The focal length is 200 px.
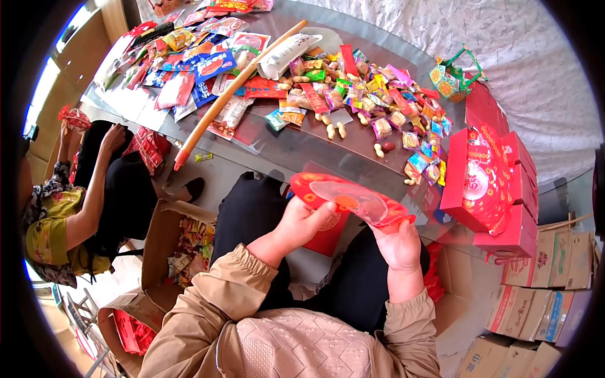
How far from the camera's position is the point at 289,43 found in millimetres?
405

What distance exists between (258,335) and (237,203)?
238mm

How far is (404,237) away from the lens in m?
0.266

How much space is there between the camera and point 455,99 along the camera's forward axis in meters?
0.560

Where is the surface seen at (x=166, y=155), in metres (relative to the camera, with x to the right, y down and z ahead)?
(-0.722, -0.179, 0.738)

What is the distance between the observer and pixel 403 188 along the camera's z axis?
3.194 ft

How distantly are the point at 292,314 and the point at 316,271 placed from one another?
0.527 metres

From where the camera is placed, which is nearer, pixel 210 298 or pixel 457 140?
pixel 210 298

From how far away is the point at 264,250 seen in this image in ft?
1.040

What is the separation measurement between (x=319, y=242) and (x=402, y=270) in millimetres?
327

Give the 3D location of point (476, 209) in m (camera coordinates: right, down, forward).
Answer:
(0.458, 0.049, 0.405)

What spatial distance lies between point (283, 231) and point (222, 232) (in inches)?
5.36

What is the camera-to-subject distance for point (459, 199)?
0.397 metres

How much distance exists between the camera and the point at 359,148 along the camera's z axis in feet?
1.499

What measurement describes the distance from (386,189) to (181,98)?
0.976 meters

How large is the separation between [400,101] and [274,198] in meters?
0.431

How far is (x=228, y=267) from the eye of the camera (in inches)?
11.45

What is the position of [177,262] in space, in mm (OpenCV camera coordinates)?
(-599, 310, 661)

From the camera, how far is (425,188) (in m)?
1.011
